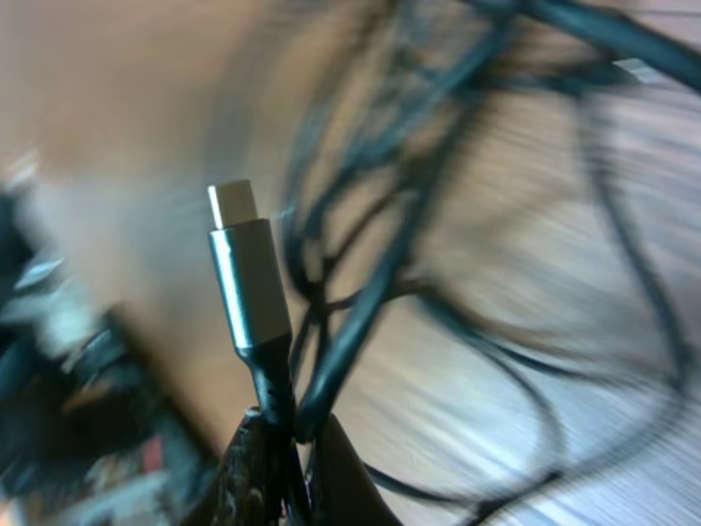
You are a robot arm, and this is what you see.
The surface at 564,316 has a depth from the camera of 0.217 m.
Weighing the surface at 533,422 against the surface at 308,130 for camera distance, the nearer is the surface at 533,422.
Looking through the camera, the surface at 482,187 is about 0.235 m away.
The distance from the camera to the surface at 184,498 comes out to 0.420 m.
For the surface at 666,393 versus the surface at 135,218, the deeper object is the surface at 135,218.
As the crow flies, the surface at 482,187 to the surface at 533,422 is 0.114 m.
